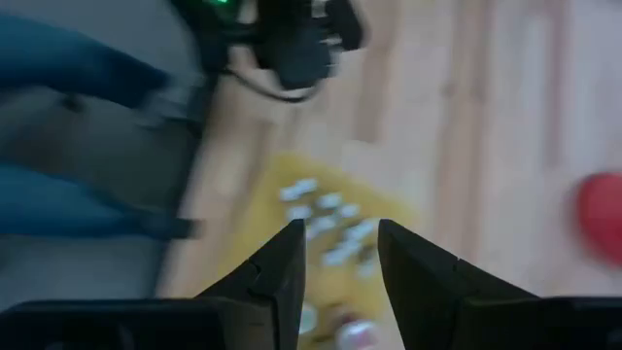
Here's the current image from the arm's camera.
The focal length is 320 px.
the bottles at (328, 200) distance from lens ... 42.5 cm
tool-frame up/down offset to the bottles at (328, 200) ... down 12.4 cm
